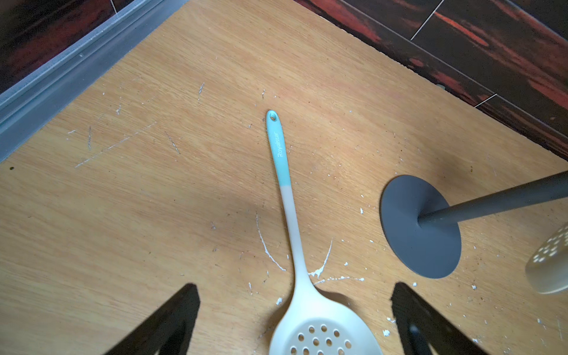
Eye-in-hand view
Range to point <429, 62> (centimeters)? 42.2 cm
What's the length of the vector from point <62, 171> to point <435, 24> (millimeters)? 582 mm
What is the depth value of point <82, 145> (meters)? 0.205 m
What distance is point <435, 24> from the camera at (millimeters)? 370 mm
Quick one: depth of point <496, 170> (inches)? 15.4 in
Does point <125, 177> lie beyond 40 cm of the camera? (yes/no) no
